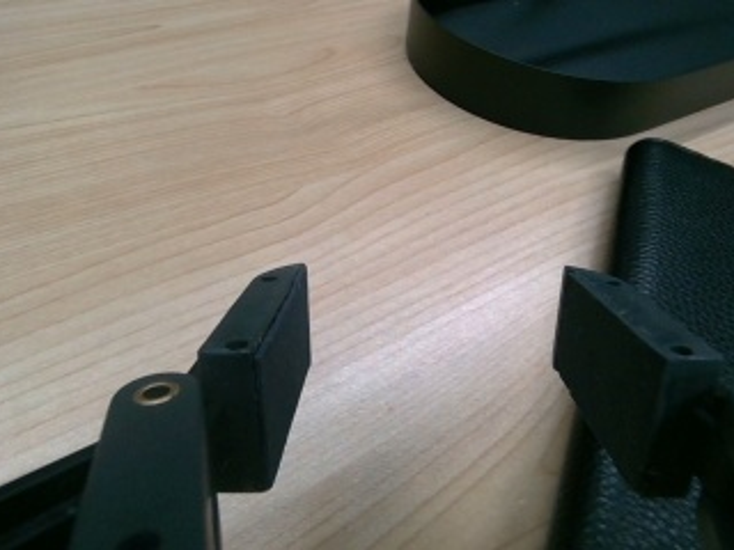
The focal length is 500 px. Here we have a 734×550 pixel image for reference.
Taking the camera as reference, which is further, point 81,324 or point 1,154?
point 1,154

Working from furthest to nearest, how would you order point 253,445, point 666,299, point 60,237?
point 60,237, point 666,299, point 253,445

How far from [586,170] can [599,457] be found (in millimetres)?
136

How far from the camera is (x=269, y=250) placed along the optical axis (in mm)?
174

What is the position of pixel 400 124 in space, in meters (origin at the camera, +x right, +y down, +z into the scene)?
(0.015, -0.069, 0.227)

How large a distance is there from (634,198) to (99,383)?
19.0cm

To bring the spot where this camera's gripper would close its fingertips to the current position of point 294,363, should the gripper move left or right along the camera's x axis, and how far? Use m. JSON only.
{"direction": "left", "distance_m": 0.027}

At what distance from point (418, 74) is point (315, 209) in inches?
4.44

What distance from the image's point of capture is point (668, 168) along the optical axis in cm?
19.0

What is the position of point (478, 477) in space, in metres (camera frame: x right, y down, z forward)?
(0.029, 0.053, 0.129)

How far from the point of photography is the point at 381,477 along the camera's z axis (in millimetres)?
127

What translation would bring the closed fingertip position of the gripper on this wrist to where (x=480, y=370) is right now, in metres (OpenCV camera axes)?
(0.020, 0.021, 0.036)

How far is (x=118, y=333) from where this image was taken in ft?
0.491

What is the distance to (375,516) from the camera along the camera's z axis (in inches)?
4.78

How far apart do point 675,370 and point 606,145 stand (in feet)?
0.629

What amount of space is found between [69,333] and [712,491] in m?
0.158

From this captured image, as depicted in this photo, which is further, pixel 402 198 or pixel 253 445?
pixel 402 198

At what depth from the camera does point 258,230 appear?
0.180 m

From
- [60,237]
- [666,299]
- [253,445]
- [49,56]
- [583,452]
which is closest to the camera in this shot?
[253,445]

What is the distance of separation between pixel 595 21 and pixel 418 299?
26.1 cm

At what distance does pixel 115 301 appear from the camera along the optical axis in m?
0.157

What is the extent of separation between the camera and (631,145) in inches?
8.24

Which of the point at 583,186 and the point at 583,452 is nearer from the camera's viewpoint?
the point at 583,452

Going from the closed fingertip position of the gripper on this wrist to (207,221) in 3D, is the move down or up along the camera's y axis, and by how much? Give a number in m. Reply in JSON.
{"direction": "up", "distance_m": 0.027}

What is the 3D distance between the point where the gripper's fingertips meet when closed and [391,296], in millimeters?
52

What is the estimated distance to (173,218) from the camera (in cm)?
18.0

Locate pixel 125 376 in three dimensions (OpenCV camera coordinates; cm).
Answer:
(-6.7, 2.9, 14.1)
